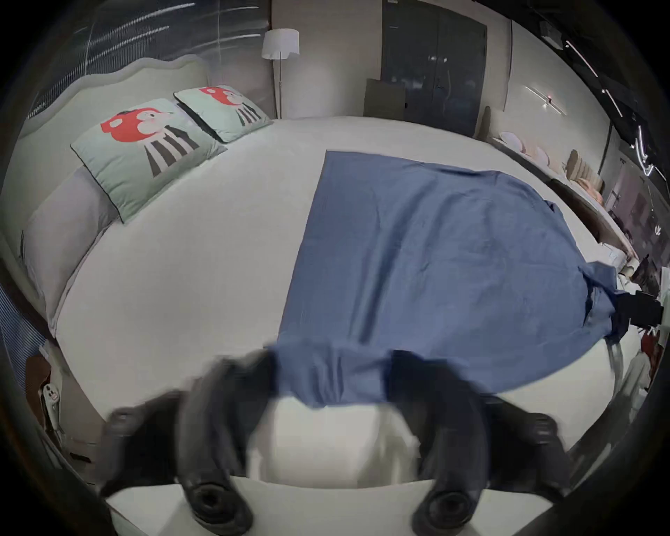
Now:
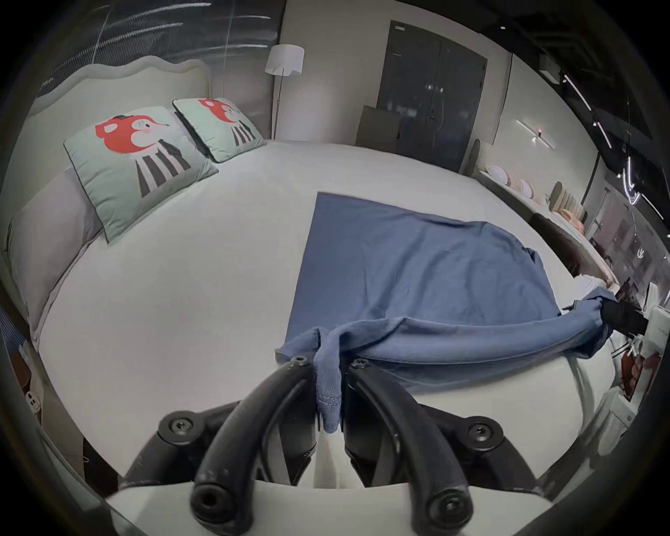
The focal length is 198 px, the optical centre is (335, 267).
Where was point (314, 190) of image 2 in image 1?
[322, 149]
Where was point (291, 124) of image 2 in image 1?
[296, 105]
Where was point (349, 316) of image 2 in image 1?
[362, 244]
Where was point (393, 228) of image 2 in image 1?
[404, 175]
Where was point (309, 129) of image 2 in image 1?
[314, 108]
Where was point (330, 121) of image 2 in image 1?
[335, 98]
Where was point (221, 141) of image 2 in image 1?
[226, 122]
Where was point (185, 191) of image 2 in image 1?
[195, 168]
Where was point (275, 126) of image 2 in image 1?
[280, 107]
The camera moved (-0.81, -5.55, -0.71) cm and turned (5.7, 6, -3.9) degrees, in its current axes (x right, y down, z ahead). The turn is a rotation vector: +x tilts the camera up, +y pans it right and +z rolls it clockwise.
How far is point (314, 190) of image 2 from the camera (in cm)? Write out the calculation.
Match in image 1: (322, 149)
Lens distortion: too large to triangulate
Depth ~ 46.3 cm
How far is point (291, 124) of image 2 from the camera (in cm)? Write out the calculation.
Match in image 1: (296, 105)
Lens distortion: too large to triangulate
Depth ~ 211.4 cm
